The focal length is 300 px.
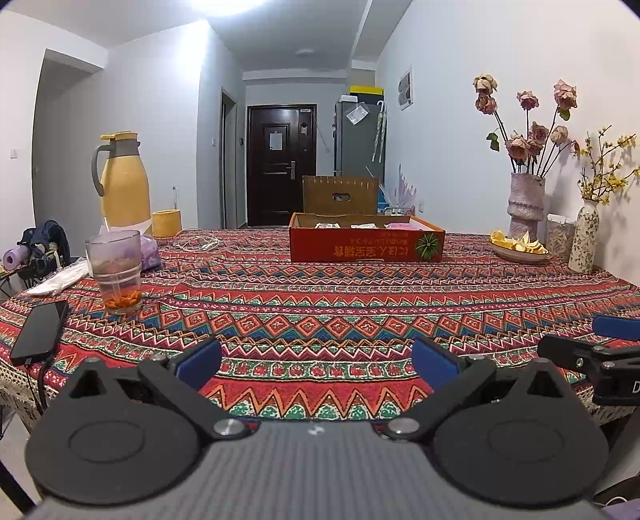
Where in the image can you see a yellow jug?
(122, 180)

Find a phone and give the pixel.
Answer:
[38,332]

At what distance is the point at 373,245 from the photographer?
23.40 inches

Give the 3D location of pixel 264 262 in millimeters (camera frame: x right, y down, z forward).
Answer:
(-108, -9, 596)

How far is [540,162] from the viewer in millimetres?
697

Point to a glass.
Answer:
(115,270)

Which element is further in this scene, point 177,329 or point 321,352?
point 177,329

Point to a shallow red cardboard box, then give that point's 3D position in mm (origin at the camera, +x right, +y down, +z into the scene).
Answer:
(366, 244), at (97, -44, 593)

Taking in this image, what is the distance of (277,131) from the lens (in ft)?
15.333

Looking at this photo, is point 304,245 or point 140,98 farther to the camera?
point 140,98

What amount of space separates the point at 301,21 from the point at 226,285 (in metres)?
3.452

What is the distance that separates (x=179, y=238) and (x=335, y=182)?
92.3cm

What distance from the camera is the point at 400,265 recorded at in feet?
1.948

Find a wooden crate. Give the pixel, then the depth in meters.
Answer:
(340, 196), 1.506 meters

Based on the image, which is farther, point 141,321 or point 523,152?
point 523,152

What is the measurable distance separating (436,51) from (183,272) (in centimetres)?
206.9

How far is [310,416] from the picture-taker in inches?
8.19

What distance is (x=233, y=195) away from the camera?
4.304m

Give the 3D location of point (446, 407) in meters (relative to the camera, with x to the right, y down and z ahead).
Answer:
(0.033, 0.036, 0.065)

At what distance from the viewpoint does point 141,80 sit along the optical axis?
236.4cm

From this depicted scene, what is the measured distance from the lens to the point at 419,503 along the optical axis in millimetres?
36

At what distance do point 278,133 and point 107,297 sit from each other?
4.930 m
